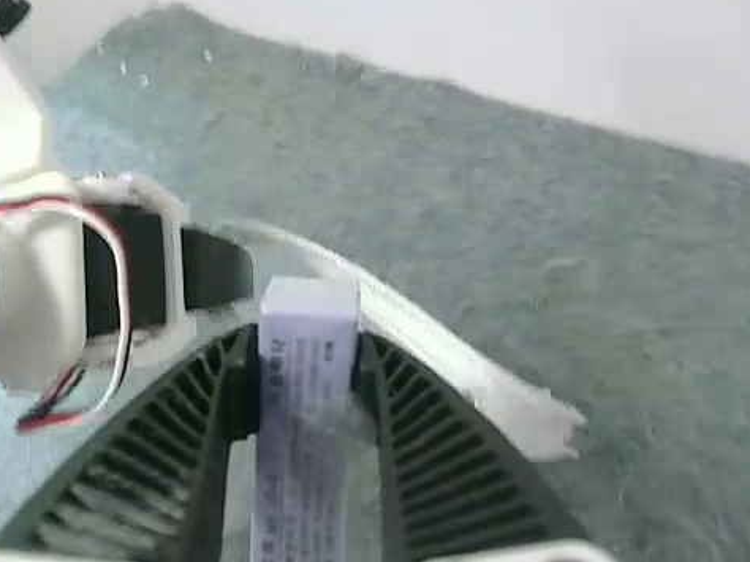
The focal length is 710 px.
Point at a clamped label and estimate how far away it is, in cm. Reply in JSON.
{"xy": [309, 323], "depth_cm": 12.3}
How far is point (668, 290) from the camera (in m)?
0.449
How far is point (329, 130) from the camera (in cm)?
62.0
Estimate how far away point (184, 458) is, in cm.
9.5
